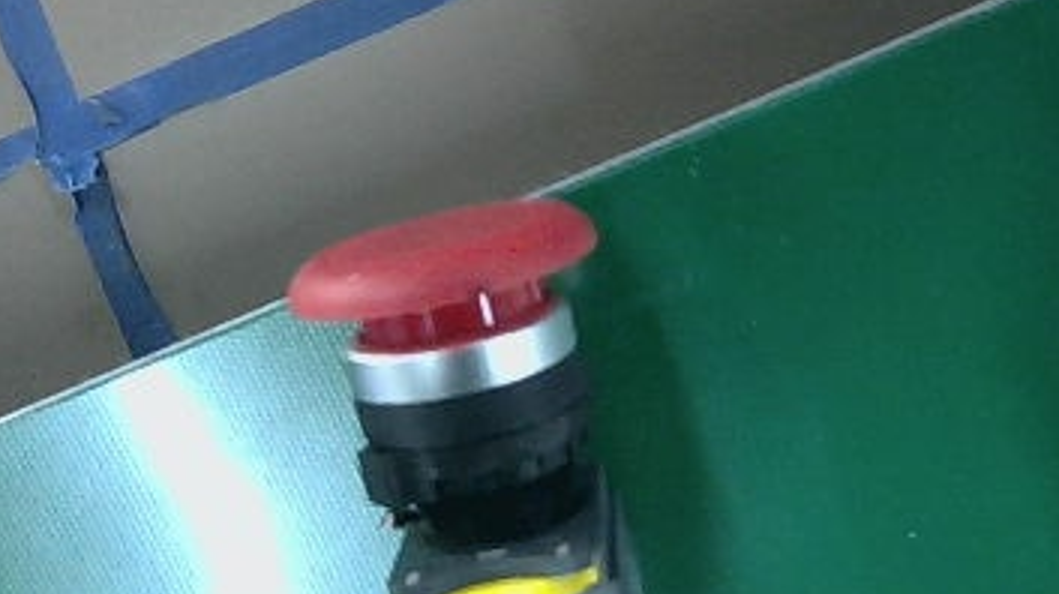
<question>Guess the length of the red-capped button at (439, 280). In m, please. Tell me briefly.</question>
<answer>Judging from the image, the red-capped button at (439, 280) is about 0.040 metres long.</answer>
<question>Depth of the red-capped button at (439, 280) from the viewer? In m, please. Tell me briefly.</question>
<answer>The estimated depth of the red-capped button at (439, 280) from the camera is 0.172 metres.</answer>
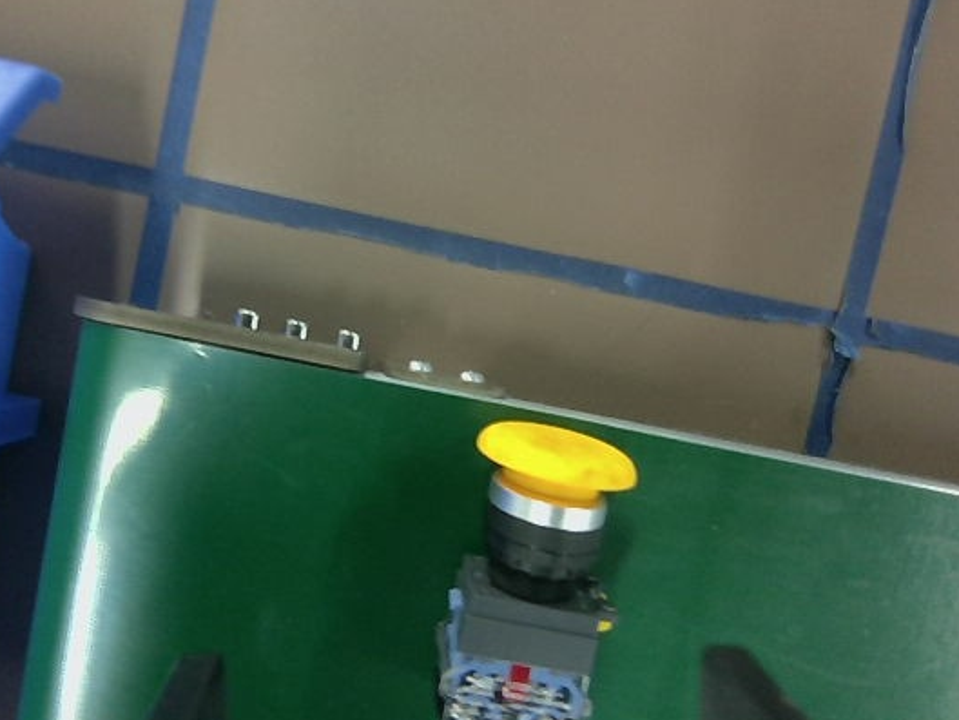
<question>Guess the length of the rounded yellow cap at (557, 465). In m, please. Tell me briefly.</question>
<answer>Judging from the image, the rounded yellow cap at (557, 465) is about 0.043 metres long.</answer>
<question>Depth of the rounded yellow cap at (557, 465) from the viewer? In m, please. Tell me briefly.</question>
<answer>The estimated depth of the rounded yellow cap at (557, 465) from the camera is 0.218 metres.</answer>
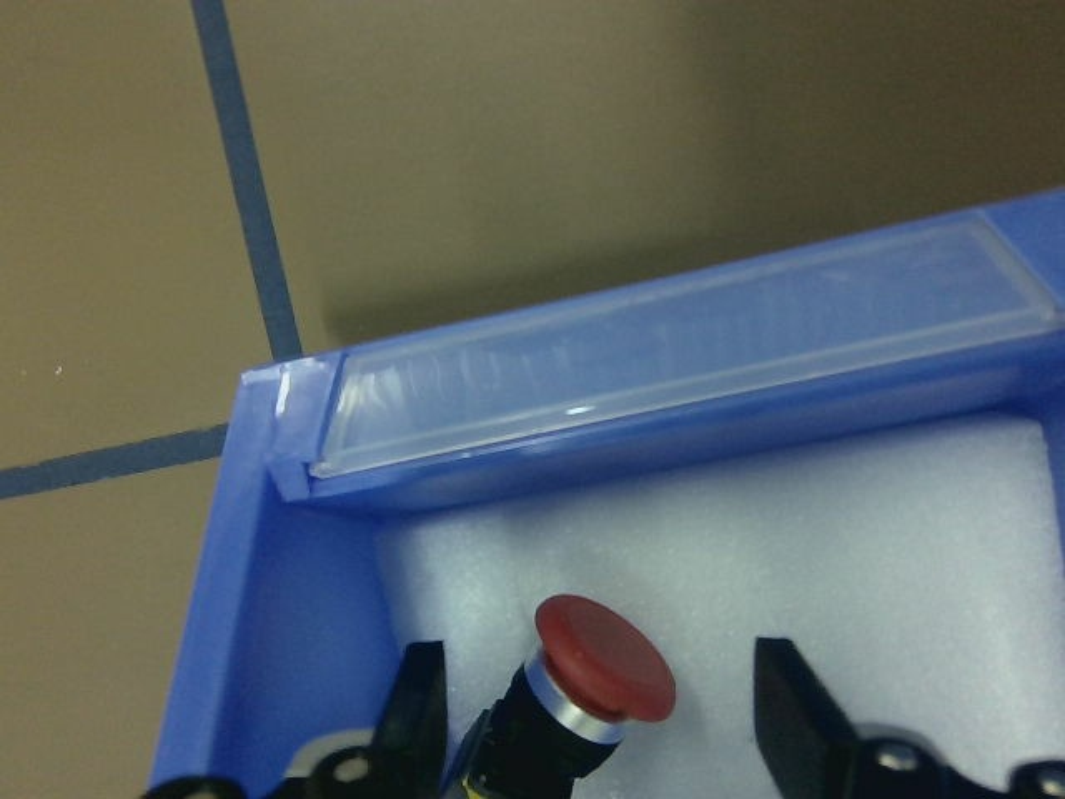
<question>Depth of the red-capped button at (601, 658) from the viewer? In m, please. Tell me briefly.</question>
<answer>The estimated depth of the red-capped button at (601, 658) from the camera is 0.177 metres.</answer>
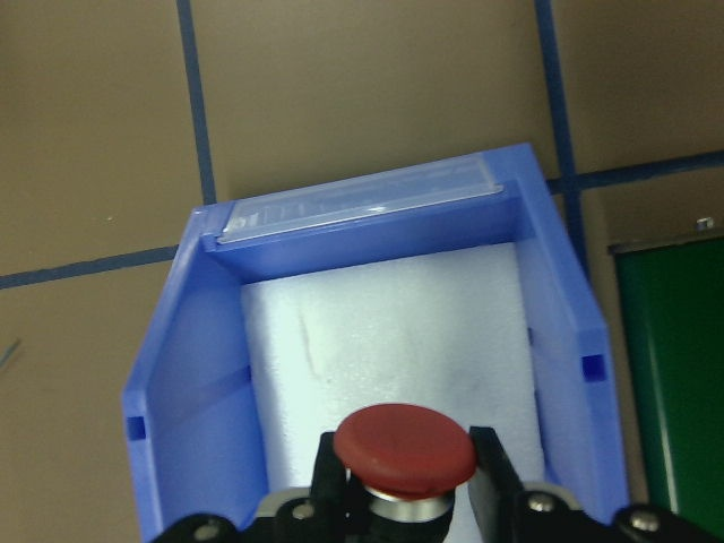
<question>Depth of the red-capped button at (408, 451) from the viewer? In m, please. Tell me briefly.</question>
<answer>The estimated depth of the red-capped button at (408, 451) from the camera is 0.136 metres.</answer>
